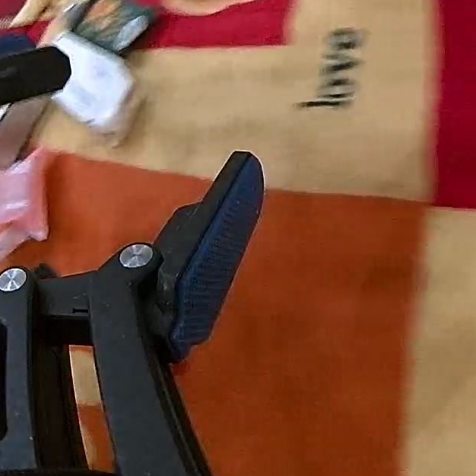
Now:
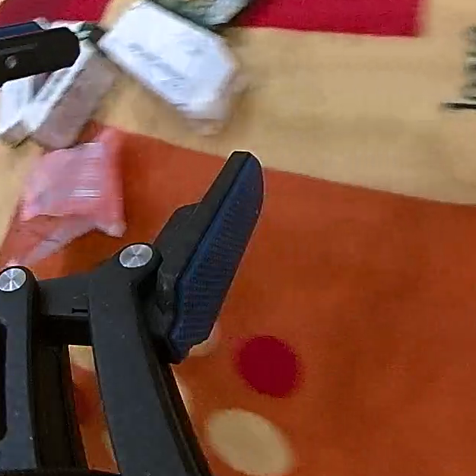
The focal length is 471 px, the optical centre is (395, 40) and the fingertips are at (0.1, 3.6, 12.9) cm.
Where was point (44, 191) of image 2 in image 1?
out of view
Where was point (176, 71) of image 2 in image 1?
[87, 92]
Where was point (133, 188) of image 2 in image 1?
[57, 198]
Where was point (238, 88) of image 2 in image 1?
[135, 104]
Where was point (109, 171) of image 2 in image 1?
[36, 184]
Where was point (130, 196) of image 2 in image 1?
[54, 205]
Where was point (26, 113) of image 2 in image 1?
out of view
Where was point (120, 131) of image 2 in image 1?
[47, 150]
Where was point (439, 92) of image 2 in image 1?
[298, 93]
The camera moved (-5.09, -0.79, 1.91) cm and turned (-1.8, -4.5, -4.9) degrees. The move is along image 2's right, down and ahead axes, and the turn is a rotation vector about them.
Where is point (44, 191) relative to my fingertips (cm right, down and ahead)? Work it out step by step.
Same point in image 1: out of view, so can't triangulate
Depth ≈ 20.1 cm
Right of the camera ≈ -19.9 cm
Down from the camera ≈ 8.5 cm
Offset = (right, down, depth) - fingertips = (-19.9, 8.5, 20.1) - (0.1, 3.6, 12.9) = (-20.0, 4.9, 7.2) cm
Is that point where the fingertips would close? no
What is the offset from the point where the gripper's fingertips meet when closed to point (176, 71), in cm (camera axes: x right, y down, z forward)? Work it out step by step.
Same point in image 1: (87, 92)
Lens distortion: too large to triangulate
Depth ≈ 23.3 cm
Right of the camera ≈ -11.8 cm
Down from the camera ≈ 1.7 cm
Offset = (right, down, depth) - fingertips = (-11.8, 1.7, 23.3) - (0.1, 3.6, 12.9) = (-11.9, -1.9, 10.4) cm
Is that point where the fingertips would close? no
